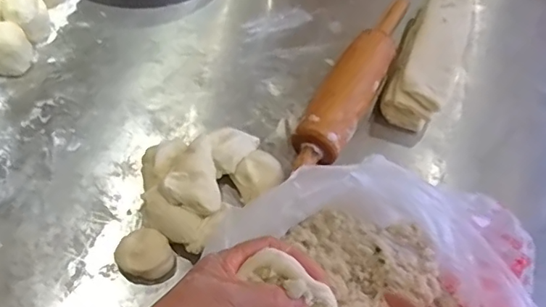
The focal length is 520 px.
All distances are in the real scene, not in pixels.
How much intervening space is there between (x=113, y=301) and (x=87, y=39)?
342 millimetres

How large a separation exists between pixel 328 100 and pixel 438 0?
19.7 centimetres

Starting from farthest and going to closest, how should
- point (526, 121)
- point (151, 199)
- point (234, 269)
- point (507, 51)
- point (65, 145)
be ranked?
point (507, 51), point (526, 121), point (65, 145), point (151, 199), point (234, 269)

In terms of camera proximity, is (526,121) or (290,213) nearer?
(290,213)

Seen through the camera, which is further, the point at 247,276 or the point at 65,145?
the point at 65,145

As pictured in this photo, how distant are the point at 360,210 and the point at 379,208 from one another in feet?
0.058

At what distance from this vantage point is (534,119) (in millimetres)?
613

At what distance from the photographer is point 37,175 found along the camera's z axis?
0.530 meters

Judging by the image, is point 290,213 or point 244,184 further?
point 244,184

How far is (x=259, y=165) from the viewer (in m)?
0.529

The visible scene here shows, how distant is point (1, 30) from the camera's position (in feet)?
1.886

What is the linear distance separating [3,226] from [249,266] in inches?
11.08

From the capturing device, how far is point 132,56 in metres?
0.637

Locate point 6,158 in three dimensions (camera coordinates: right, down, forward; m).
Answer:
(-0.289, 0.004, 0.534)

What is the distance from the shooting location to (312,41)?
0.671 m

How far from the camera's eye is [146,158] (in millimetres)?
529

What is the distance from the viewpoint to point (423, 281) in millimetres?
502

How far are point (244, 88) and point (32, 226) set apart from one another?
0.287 metres

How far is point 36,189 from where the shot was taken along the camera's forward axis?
521mm

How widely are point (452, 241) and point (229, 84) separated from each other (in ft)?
1.019

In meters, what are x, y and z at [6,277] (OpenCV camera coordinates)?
(-0.253, 0.117, 0.459)

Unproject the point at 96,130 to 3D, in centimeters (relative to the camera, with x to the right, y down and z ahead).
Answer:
(-19.9, -2.7, 56.8)

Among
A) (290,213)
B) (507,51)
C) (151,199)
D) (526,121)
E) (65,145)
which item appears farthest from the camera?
(507,51)
